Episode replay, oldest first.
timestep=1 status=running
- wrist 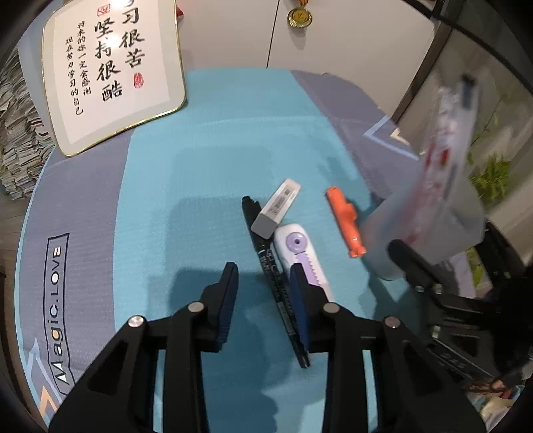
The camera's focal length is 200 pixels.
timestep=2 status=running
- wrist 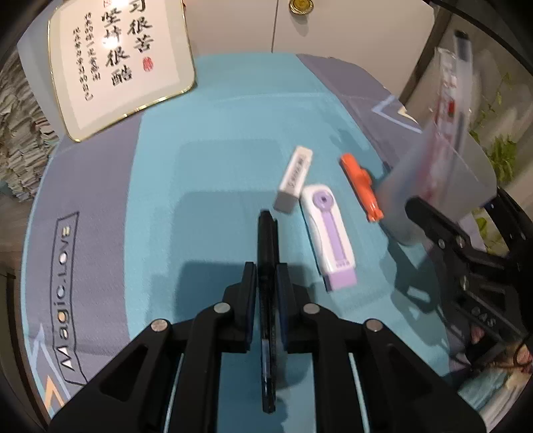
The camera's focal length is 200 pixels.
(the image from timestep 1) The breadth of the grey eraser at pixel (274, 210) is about 17 mm.
